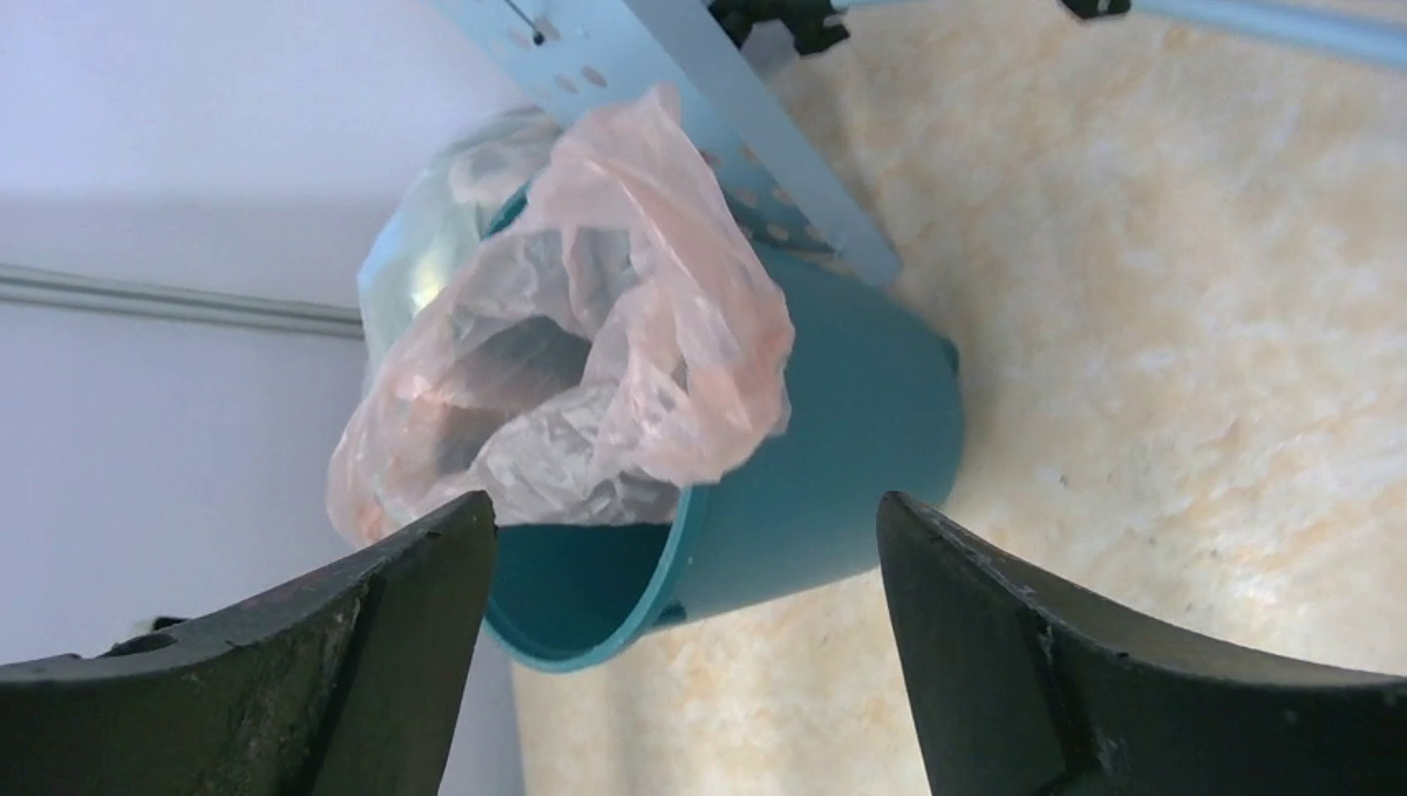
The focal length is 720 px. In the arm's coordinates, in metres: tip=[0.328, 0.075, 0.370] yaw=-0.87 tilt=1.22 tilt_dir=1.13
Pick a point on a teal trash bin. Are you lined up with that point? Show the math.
Teal trash bin: at (769, 534)
Spot straight below the gripper: (1179, 512)
Error right in the image ≈ -0.111 m
Error up in the image ≈ -0.011 m
Image right, in the arm's axes = (cos(yaw), sin(yaw)) = (cos(-0.87), sin(-0.87)) = (0.645, -0.764)
Image up, in the arm's axes = (-sin(yaw), cos(yaw)) = (0.764, 0.645)
Move = error right · image right + error up · image up = -0.111 · (0.645, -0.764) + (-0.011) · (0.764, 0.645) = (-0.080, 0.078) m
New position = tip + move = (0.328, 0.075) + (-0.080, 0.078) = (0.248, 0.153) m
Length of the move = √((-0.080)² + 0.078²) = 0.112 m
Lined up (within 0.02 m)? 0.112 ≥ 0.02, so no
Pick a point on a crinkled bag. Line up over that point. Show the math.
Crinkled bag: at (490, 422)
Spot straight below the gripper: (1179, 512)
Error right in the image ≈ -0.204 m
Error up in the image ≈ 0.041 m
Image right, in the arm's axes = (cos(yaw), sin(yaw)) = (cos(-0.87), sin(-0.87)) = (0.645, -0.764)
Image up, in the arm's axes = (-sin(yaw), cos(yaw)) = (0.764, 0.645)
Move = error right · image right + error up · image up = -0.204 · (0.645, -0.764) + 0.041 · (0.764, 0.645) = (-0.100, 0.182) m
New position = tip + move = (0.328, 0.075) + (-0.100, 0.182) = (0.228, 0.257) m
Length of the move = √((-0.100)² + 0.182²) = 0.208 m
Lined up already (within 0.02 m)? 0.208 ≥ 0.02, so no
